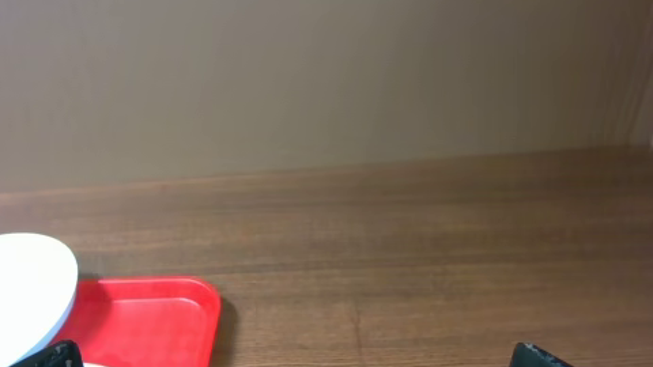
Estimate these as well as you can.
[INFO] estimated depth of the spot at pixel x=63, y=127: 56.4 cm
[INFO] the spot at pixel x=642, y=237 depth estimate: 45.1 cm
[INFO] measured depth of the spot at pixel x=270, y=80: 56.5 cm
